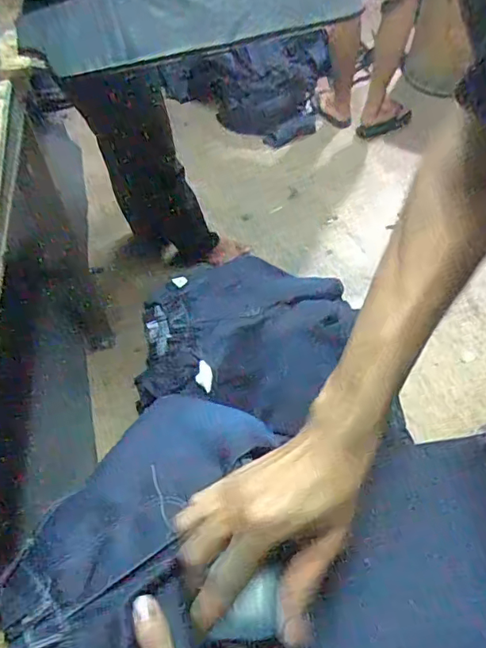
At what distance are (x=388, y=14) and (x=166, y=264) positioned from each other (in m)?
1.273

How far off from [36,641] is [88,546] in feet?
0.242

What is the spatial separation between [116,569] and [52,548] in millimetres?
60

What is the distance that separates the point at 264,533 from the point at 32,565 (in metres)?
0.199

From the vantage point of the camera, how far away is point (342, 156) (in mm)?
2377

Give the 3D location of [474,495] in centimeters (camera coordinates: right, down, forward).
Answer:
(16.5, 12.5, 37.2)

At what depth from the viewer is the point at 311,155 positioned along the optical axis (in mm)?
2301

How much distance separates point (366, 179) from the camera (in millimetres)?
2058

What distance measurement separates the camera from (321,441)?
340mm

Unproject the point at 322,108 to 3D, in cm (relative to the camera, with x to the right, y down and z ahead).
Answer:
(33.6, -92.9, 243.6)

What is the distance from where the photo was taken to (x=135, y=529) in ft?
1.269

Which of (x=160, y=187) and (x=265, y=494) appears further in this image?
(x=160, y=187)

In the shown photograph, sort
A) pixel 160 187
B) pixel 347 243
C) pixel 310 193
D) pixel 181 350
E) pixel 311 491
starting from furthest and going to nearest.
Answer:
pixel 310 193
pixel 347 243
pixel 160 187
pixel 181 350
pixel 311 491

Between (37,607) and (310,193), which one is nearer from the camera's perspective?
(37,607)

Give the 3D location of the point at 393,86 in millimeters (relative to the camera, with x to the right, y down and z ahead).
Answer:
(581, -915, 2207)

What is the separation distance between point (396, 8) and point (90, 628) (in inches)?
93.01

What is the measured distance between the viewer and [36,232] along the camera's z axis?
750 mm

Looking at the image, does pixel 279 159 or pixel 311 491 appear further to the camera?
pixel 279 159

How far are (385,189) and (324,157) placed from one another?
396mm

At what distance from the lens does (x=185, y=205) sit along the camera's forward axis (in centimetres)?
177.4

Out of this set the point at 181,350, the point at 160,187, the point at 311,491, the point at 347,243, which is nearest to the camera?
the point at 311,491

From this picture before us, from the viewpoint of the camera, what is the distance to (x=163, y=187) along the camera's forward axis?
5.433ft

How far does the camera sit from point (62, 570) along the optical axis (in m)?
0.365
